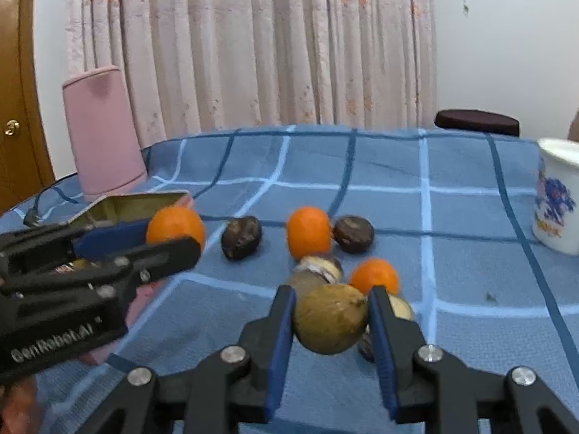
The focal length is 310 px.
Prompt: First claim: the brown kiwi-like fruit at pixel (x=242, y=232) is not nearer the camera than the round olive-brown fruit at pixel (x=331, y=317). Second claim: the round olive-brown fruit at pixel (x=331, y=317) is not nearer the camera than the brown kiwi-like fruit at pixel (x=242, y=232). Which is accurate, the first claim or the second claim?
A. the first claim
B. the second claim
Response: A. the first claim

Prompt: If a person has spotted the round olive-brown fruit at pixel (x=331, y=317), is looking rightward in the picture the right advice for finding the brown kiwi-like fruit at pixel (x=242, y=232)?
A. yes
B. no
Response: B. no

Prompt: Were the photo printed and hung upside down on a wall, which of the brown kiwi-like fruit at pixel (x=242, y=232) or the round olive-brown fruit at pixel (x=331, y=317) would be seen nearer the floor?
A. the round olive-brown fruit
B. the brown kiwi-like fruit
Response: B. the brown kiwi-like fruit

